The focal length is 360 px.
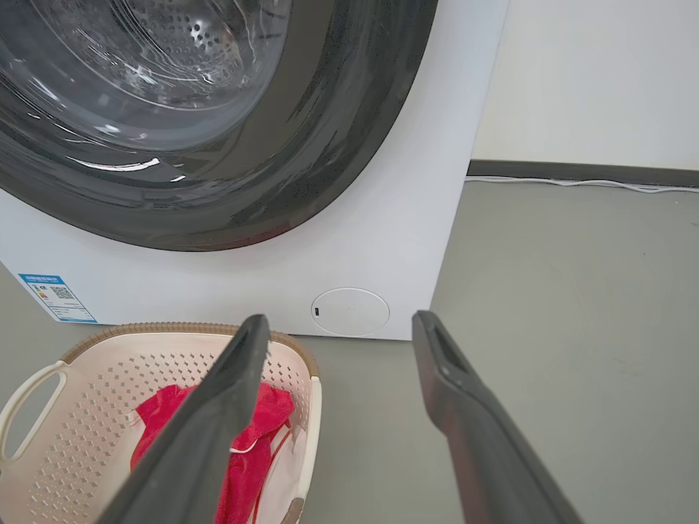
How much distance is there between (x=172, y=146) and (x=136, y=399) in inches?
13.30

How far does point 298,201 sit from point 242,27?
0.150 m

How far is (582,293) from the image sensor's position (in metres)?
0.633

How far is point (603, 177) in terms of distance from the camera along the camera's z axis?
0.861 m

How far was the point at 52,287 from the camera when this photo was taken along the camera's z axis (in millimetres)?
496

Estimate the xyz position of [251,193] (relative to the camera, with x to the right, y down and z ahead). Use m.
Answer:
(-0.092, -0.063, 0.331)

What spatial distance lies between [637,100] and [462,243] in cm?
47.8

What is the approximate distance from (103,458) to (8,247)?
30.2cm

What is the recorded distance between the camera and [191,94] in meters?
0.322

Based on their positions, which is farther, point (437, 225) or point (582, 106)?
point (582, 106)

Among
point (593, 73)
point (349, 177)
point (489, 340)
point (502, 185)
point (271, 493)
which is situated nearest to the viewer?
point (349, 177)

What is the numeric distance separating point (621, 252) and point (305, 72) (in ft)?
2.391

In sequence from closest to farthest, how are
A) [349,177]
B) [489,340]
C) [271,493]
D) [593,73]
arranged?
[349,177], [271,493], [489,340], [593,73]

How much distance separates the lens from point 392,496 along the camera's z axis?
412 millimetres

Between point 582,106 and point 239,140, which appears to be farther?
point 582,106

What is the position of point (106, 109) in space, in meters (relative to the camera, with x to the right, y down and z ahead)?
(-0.232, -0.146, 0.325)

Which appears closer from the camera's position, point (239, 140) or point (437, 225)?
point (239, 140)

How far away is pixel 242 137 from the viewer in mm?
308

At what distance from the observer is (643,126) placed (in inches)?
30.73

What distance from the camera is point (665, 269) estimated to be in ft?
2.207

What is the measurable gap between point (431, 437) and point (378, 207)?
0.305m

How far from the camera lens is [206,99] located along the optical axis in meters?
0.321

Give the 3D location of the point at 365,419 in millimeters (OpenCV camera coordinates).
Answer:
(22, 210, 475)
